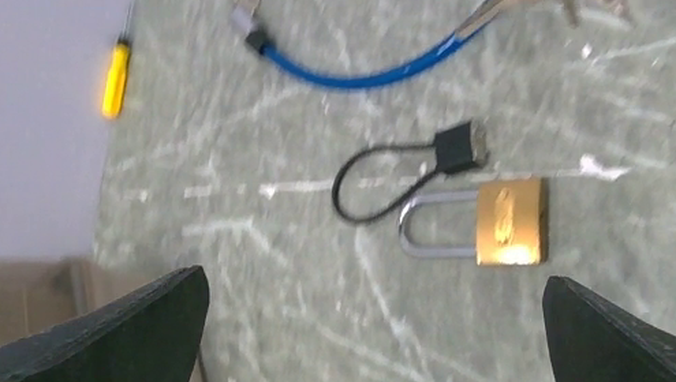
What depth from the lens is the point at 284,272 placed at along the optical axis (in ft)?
1.70

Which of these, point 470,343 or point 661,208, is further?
point 470,343

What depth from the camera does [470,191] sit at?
416mm

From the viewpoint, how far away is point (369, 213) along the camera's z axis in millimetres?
472

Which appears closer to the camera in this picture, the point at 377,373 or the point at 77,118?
the point at 377,373

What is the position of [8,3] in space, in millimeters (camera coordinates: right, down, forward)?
(-346, -198, 668)

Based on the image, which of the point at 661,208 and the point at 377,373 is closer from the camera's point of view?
the point at 661,208

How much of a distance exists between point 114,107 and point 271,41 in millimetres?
255

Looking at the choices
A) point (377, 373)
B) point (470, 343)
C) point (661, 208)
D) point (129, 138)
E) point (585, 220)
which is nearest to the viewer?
point (661, 208)

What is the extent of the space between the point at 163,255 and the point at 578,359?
22.15 inches

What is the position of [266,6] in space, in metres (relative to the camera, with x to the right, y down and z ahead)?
(-0.070, -0.186, 0.615)

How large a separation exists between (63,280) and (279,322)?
181 millimetres

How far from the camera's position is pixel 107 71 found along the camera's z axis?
2.474 feet

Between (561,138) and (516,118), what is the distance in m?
0.04

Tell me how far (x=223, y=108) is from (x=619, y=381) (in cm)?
56.3

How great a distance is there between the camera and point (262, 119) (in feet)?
1.90

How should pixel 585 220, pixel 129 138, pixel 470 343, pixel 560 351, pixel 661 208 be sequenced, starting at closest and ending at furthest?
1. pixel 560 351
2. pixel 661 208
3. pixel 585 220
4. pixel 470 343
5. pixel 129 138

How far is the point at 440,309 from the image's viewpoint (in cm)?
41.4

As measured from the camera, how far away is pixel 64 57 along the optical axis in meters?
0.71

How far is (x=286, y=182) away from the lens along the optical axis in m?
0.54

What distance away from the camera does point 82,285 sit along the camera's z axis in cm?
50.2

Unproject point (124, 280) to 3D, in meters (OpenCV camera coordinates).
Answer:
(-0.188, 0.080, 0.542)

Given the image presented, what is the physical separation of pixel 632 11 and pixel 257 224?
353 mm
